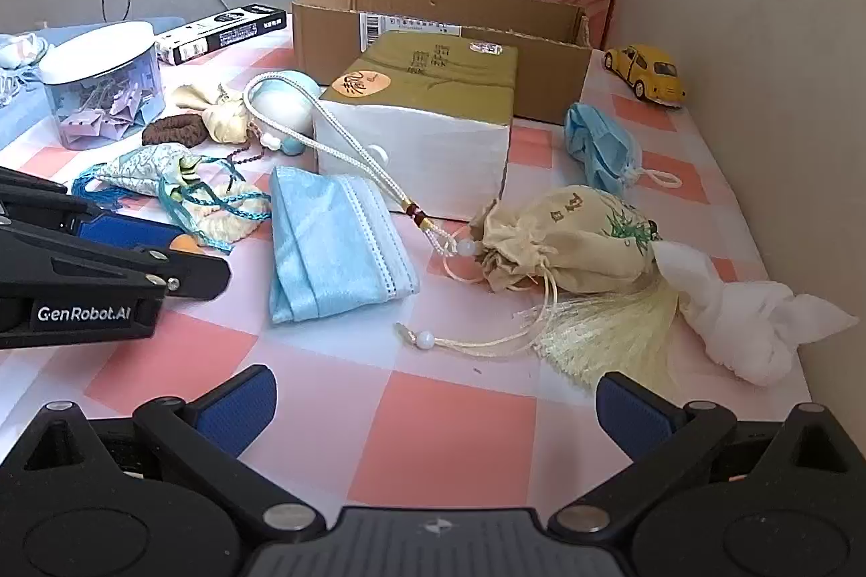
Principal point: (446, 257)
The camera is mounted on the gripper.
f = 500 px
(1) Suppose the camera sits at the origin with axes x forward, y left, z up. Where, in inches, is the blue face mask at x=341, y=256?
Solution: (7.7, 1.5, 0.0)
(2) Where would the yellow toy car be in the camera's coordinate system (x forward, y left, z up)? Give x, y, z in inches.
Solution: (16.5, -7.8, 7.0)
